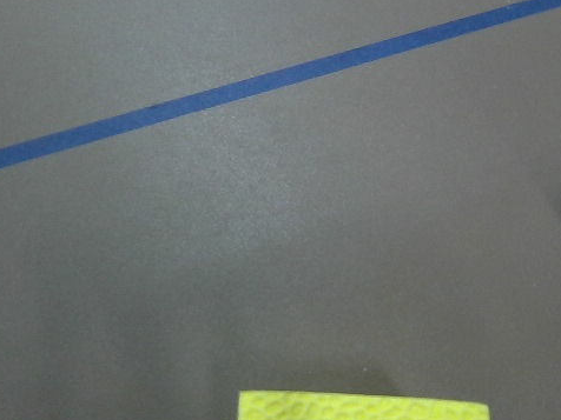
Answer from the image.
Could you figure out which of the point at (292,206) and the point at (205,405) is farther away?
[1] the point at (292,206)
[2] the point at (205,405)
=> [1] the point at (292,206)
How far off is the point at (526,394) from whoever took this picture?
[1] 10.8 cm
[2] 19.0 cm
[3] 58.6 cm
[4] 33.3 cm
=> [2] 19.0 cm
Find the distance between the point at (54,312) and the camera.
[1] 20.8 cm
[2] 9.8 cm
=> [1] 20.8 cm
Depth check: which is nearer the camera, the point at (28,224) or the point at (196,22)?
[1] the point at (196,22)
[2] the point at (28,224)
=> [2] the point at (28,224)
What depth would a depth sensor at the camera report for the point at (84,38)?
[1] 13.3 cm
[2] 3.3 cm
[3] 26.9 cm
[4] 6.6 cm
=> [3] 26.9 cm
